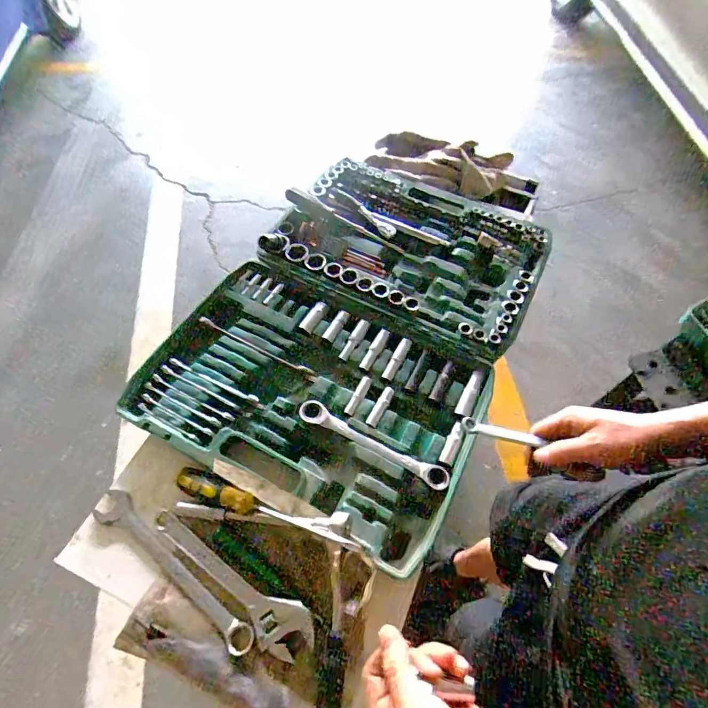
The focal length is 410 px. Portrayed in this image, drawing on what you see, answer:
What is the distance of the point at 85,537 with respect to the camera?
493mm

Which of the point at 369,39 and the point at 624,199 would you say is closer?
the point at 369,39

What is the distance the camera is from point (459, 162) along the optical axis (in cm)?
75.1

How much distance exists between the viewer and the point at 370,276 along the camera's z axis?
652 mm

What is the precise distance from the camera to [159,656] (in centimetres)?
43.4

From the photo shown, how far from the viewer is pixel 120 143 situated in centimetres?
204.2

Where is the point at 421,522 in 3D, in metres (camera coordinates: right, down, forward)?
(0.079, 0.197, 0.482)

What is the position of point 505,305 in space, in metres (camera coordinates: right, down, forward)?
(0.228, -0.073, 0.622)

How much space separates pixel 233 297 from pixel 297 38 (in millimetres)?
804

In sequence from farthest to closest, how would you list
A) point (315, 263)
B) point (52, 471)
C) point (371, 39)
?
point (52, 471) > point (371, 39) > point (315, 263)

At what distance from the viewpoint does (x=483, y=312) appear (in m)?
0.629

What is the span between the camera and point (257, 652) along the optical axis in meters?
0.429

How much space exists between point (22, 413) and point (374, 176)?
1494 millimetres

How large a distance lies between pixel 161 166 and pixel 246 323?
75.62 inches

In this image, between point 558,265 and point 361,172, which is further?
point 558,265

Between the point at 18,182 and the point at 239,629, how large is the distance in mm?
1967

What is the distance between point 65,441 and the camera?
4.941 ft

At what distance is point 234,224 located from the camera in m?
1.689

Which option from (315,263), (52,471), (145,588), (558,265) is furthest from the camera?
(558,265)

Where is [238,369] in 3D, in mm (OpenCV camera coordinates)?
(-165, 22, 588)

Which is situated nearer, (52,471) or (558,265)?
(52,471)

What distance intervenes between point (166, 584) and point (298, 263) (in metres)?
0.465

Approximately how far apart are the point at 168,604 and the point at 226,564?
0.072m
